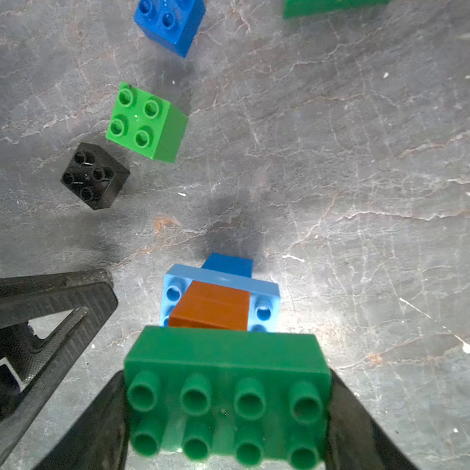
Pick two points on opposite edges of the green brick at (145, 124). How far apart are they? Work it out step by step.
Physical size ≈ 3.1 cm
Edge pixels: (134, 150), (158, 97)
Size in the image = √((158 - 134)² + (150 - 97)²) = 58 px
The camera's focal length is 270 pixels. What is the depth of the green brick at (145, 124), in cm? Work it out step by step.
Depth = focal length · physical size / size in the image = 270 · 3.1 / 58 = 14.4 cm
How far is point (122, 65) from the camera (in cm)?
18.9
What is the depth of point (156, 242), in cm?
20.5
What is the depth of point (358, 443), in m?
0.066
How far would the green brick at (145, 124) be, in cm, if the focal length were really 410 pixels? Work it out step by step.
Depth = focal length · physical size / size in the image = 410 · 3.1 / 58 = 21.9 cm
